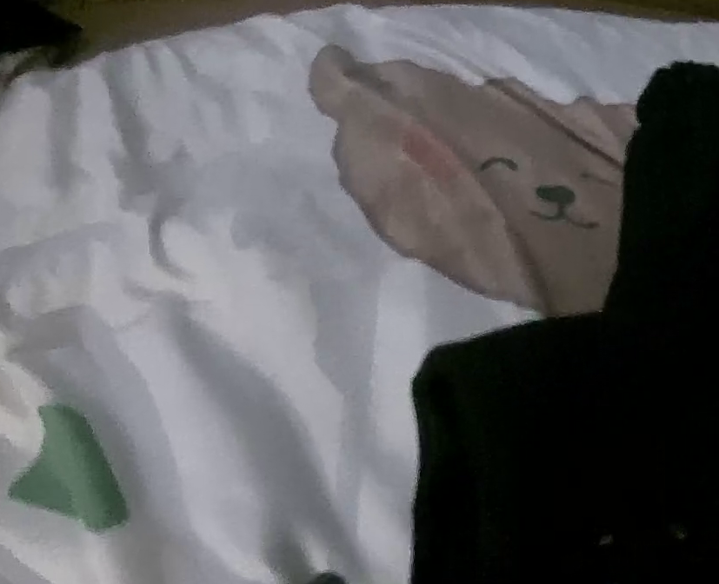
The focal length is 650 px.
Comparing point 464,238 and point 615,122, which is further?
point 615,122

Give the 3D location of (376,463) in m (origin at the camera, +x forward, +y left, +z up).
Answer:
(0.177, -0.004, -0.048)

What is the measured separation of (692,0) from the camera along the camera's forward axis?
44.4 centimetres

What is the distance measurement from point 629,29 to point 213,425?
14.13 inches

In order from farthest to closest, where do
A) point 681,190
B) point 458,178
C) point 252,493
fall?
point 458,178
point 681,190
point 252,493

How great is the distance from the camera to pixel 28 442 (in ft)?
0.60

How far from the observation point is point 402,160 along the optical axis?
0.840 feet

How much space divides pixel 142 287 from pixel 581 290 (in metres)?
0.16

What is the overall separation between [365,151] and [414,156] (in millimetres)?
21

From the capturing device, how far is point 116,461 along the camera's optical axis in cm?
17.8

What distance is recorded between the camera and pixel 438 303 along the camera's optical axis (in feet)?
0.69

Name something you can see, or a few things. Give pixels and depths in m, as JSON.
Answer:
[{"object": "white printed bed sheet", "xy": [180, 275], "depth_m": 0.228}]

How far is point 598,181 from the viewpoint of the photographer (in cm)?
25.9

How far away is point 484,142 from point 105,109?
0.19 m

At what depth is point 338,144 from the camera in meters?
0.27

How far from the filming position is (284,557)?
0.515 feet

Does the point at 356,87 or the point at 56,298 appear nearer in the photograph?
the point at 56,298

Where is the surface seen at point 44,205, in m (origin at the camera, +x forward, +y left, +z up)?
(0.259, 0.139, 0.044)
